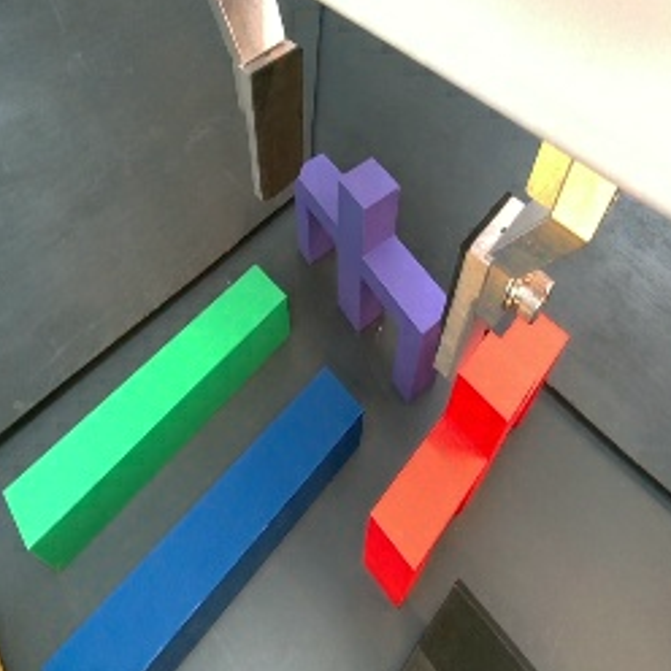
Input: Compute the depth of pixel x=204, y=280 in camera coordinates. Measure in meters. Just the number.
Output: 0.377
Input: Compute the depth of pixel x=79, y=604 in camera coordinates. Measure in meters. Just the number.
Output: 0.255
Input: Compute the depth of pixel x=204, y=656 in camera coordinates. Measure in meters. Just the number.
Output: 0.244
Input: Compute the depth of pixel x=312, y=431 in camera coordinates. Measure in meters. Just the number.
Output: 0.270
